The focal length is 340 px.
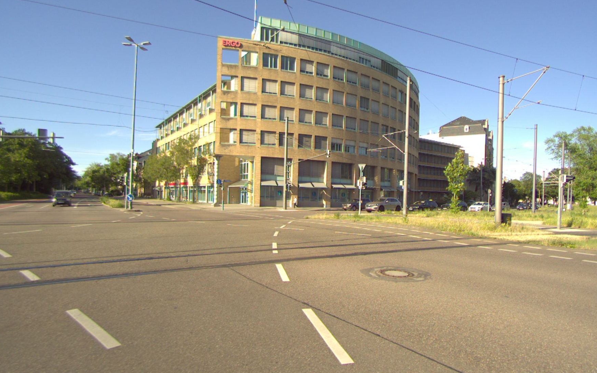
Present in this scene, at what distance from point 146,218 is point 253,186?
94.5ft

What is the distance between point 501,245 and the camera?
35.5ft

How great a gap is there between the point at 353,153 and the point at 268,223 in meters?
40.1

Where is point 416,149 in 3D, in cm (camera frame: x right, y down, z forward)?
(2725, -826, 7760)

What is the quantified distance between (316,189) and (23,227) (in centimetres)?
4099

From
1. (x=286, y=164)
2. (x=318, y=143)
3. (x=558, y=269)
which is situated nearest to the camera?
(x=558, y=269)

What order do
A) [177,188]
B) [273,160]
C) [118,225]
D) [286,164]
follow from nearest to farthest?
[118,225]
[286,164]
[273,160]
[177,188]

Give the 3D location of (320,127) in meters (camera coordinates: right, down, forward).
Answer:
(3.33, -8.52, 50.43)

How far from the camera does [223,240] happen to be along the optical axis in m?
9.95

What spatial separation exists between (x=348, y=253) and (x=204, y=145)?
4855cm

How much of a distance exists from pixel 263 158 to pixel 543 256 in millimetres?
41409

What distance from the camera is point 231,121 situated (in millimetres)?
46335

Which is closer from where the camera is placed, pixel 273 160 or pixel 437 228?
pixel 437 228

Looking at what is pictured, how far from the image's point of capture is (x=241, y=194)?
58361 mm

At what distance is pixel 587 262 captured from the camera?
25.9ft

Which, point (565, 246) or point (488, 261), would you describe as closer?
point (488, 261)

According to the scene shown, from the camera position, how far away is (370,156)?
5612cm

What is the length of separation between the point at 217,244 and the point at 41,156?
89.7 meters

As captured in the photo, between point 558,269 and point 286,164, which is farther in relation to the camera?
point 286,164

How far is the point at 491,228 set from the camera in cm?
1520

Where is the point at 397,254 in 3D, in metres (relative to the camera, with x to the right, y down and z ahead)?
(2.54, 1.67, 8.55)

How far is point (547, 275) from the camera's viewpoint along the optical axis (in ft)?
21.0

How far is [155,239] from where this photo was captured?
954cm
